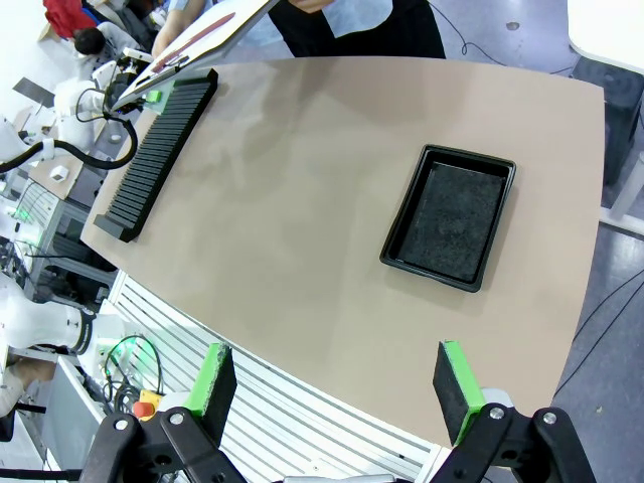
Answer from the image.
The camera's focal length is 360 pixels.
range to pixel (278, 256) - 590 mm
distance from pixel (254, 52) to pixel (278, 256) - 2214 mm
depth reading for pixel (347, 94) - 644 mm
Distance (pixel (347, 94), pixel (27, 219)) - 2102 mm
